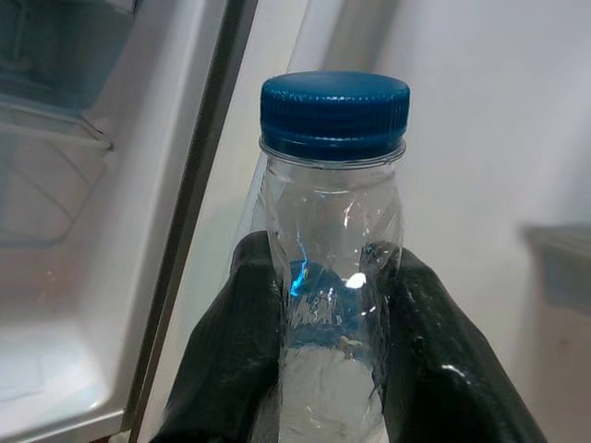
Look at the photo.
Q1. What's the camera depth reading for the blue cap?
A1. 6.3 centimetres

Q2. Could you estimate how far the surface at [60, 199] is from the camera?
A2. 33.6 centimetres

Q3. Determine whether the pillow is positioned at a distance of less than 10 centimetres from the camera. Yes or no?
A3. not in the image

